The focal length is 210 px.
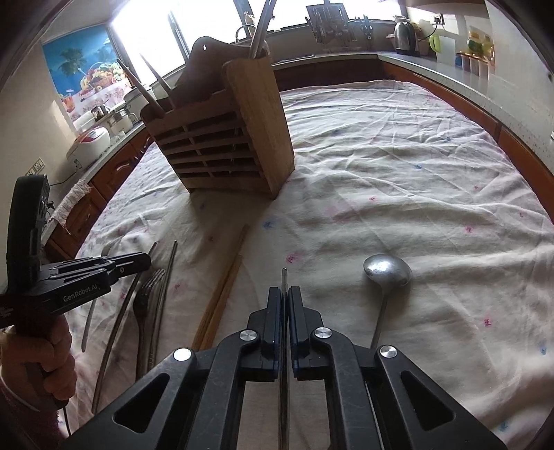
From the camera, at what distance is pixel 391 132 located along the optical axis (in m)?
0.241

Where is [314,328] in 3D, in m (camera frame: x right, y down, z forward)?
(0.013, 0.037, 0.080)

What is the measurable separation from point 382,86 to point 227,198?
44.3 centimetres

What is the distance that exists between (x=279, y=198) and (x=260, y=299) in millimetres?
105

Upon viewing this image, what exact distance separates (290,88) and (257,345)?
1248 mm

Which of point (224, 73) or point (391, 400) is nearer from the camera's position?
point (391, 400)

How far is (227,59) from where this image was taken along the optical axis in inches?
6.05

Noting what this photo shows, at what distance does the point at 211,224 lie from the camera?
214 mm

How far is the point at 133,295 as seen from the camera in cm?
18.1

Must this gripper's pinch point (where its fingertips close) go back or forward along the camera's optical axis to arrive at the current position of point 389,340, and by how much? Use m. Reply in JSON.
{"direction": "back", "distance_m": 0.024}

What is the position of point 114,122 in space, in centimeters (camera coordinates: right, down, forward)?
(-119.7, -82.9, 100.7)

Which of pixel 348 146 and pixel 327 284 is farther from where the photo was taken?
pixel 348 146

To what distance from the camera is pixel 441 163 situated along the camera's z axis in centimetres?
18.1

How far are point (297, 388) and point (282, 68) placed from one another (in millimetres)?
1261

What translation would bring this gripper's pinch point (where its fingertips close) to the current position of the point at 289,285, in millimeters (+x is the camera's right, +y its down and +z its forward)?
(5, -2, 20)

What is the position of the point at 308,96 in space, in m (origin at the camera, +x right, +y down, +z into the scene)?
(0.060, -0.313, 0.397)

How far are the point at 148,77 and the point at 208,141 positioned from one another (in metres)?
2.406

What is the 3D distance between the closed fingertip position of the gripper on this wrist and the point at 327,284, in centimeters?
3.3

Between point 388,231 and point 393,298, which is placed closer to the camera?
point 393,298

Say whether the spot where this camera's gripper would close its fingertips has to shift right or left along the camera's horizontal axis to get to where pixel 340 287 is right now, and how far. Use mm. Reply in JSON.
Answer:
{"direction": "right", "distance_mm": 39}

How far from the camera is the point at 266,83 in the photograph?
0.505 feet

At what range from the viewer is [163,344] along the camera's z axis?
0.459 ft

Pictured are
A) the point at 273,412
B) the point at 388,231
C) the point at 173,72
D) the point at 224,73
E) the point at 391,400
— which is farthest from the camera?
the point at 173,72

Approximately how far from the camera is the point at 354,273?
14.0 cm

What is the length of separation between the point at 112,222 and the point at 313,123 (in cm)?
40.1

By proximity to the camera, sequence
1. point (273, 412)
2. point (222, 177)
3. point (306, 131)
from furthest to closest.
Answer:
1. point (306, 131)
2. point (222, 177)
3. point (273, 412)

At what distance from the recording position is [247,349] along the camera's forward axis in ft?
0.226
